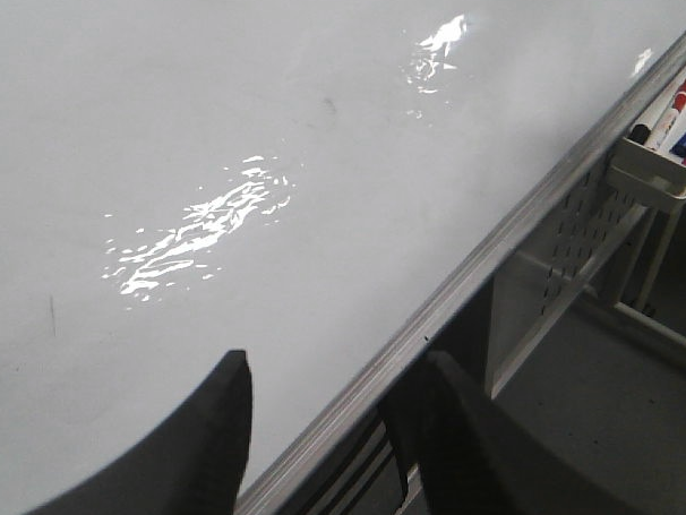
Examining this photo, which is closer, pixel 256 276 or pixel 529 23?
pixel 256 276

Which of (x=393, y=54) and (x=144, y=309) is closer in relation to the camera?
(x=144, y=309)

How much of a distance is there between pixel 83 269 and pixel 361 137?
159 millimetres

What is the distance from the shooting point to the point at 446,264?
1.116ft

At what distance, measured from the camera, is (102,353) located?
0.818ft

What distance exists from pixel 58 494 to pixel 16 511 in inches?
0.64

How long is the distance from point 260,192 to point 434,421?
202mm

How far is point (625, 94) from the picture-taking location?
1.357 feet

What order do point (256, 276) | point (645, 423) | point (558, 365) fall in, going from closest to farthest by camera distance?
point (256, 276) < point (645, 423) < point (558, 365)

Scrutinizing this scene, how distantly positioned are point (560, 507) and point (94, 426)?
229 millimetres

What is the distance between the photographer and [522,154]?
36.8cm

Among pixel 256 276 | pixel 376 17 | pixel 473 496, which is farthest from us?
pixel 376 17

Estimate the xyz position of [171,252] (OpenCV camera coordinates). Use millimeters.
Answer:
(-81, -2, 263)

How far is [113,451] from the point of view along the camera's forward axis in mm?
252

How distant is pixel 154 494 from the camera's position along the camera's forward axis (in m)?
0.066

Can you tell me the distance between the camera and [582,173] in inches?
15.17

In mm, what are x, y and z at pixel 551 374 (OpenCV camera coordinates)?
(433, 241, 1185)

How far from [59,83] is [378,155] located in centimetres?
16.4

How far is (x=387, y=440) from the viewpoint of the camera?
49.0cm

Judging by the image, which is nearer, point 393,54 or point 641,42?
point 393,54

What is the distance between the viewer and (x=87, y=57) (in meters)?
0.243

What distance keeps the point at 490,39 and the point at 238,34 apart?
16.8cm

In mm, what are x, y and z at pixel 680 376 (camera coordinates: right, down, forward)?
(678, 237, 1152)
